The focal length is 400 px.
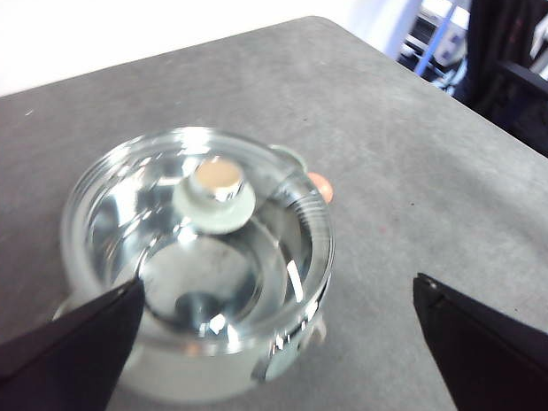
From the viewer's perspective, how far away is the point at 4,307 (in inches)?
16.62

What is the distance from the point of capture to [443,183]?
2.306ft

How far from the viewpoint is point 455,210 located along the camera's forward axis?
2.176 feet

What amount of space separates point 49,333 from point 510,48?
68.61 inches

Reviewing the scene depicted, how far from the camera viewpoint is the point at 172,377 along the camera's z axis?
13.01 inches

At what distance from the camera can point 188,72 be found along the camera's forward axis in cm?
77.1

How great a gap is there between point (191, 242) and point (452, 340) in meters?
0.404

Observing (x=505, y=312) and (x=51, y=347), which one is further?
(x=505, y=312)

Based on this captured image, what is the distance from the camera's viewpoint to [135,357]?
0.306m

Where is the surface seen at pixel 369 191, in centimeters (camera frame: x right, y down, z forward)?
(15.6, -2.2, 65.2)

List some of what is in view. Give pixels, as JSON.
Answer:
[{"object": "lid", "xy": [198, 238]}]

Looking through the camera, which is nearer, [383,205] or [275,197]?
[275,197]

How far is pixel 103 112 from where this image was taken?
2.120ft

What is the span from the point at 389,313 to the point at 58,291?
389mm

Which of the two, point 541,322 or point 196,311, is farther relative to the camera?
point 541,322

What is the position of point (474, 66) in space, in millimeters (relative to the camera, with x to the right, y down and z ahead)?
(737, -509, 1476)

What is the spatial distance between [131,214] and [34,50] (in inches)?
15.36

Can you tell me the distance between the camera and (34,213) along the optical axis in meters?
0.502
